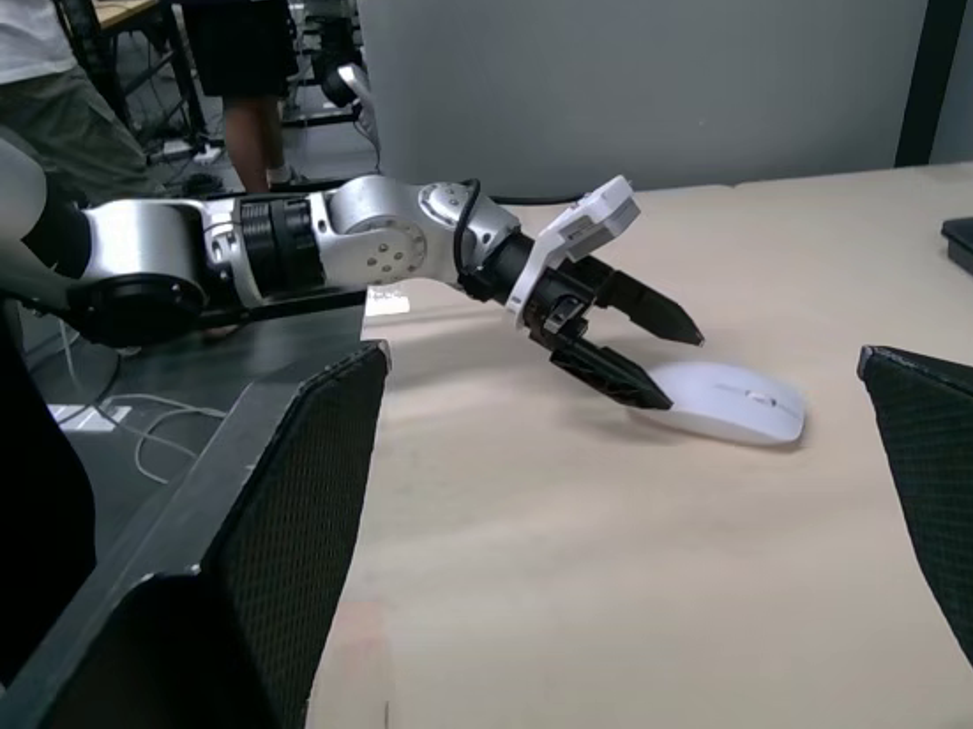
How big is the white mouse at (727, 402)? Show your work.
Actual size ≈ 8.6 cm
Endpoints: (662, 389), (804, 418)
Apparent size = sqrt((804 - 662)^2 + (418 - 389)^2) = 145 px
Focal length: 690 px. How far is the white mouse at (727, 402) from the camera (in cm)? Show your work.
Depth = focal length * actual size / apparent size = 690 * 8.6 / 145 = 40.9 cm
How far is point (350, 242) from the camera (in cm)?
40.8
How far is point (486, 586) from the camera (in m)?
0.325
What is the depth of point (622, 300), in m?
0.440
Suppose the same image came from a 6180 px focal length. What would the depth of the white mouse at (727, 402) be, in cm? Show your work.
Depth = focal length * actual size / apparent size = 6180 * 8.6 / 145 = 366.5 cm
